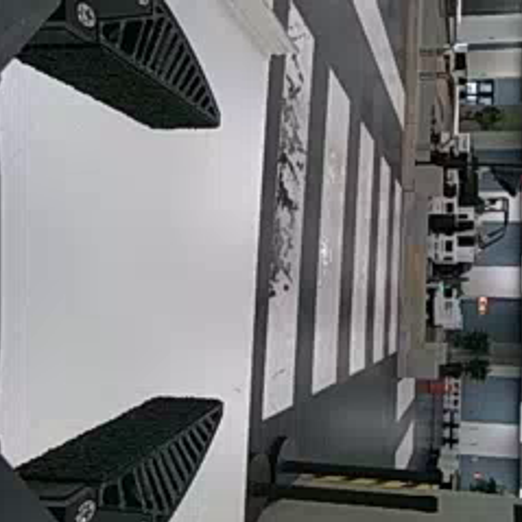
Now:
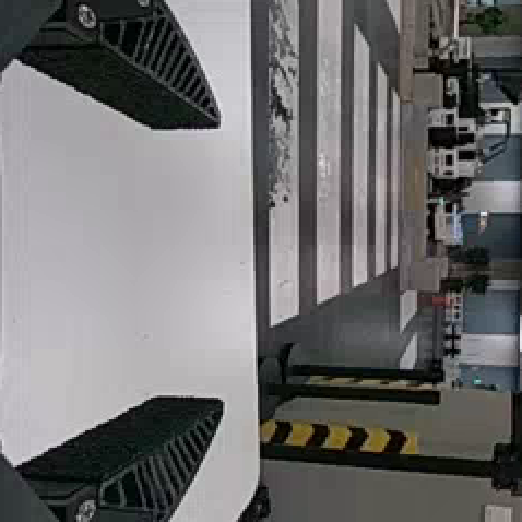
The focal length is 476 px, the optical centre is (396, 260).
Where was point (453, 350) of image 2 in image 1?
[451, 440]
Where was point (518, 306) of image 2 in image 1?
[519, 394]
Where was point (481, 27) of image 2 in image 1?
[480, 123]
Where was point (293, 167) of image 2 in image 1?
[296, 256]
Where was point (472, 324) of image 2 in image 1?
[471, 411]
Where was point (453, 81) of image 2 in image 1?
[453, 173]
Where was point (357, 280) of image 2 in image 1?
[354, 368]
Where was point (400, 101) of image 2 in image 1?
[402, 190]
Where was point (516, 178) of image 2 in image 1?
[515, 263]
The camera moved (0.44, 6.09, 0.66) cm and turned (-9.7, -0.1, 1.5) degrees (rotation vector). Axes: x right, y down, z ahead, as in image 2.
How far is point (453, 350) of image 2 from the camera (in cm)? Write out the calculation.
Match in image 1: (451, 440)
Lens distortion: small
Without the rotation = (451, 440) rotated by (9.7, 0.1, -1.5) degrees = (453, 351)
Parallax in y = 351 - 350 = 1 px, too small to triangulate
Depth ≈ 1316.5 cm
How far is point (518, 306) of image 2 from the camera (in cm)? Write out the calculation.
Match in image 1: (519, 394)
Lens distortion: small
Without the rotation = (519, 394) rotated by (9.7, 0.1, -1.5) degrees = (518, 307)
Parallax in y = 307 - 306 = 1 px, too small to triangulate
Depth ≈ 1282.9 cm
